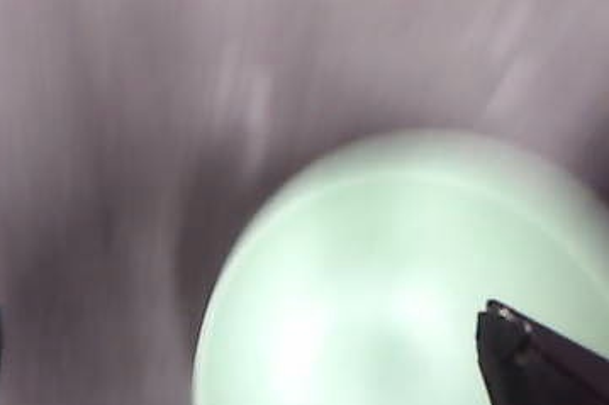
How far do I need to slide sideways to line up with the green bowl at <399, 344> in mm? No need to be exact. I'd say 62 millimetres to the right.
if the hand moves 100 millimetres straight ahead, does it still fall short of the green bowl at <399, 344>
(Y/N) Y
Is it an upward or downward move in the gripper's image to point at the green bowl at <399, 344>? Go down.
